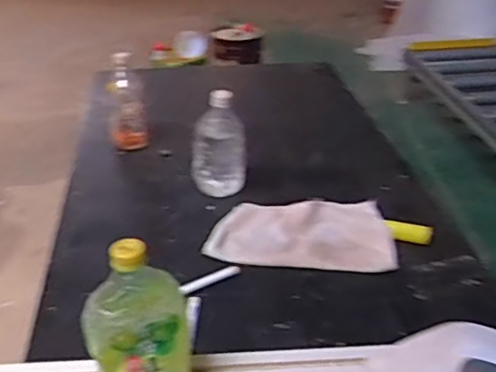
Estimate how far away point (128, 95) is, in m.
1.190
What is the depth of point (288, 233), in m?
0.952
